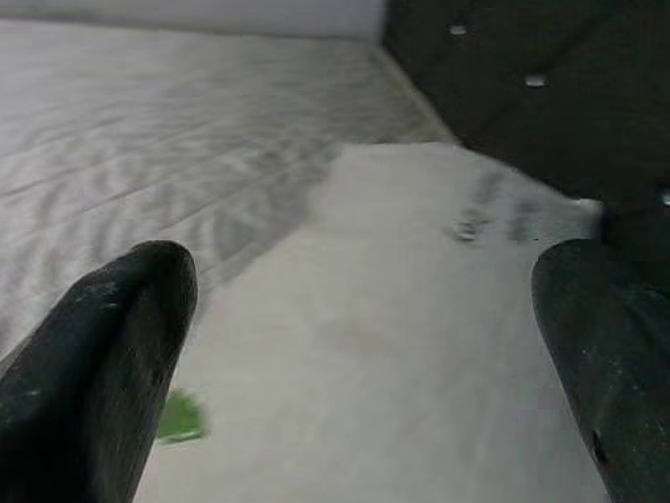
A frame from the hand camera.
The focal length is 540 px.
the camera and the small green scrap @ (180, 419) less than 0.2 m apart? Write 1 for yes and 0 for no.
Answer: 0
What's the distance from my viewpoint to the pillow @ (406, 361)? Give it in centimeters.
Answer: 34.2 cm
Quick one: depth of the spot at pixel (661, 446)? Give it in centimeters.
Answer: 6.5 cm
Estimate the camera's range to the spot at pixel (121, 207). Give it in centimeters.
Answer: 68.6 cm
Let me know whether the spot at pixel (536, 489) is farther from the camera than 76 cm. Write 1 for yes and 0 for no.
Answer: 0
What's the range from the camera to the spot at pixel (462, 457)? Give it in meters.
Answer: 0.305 m
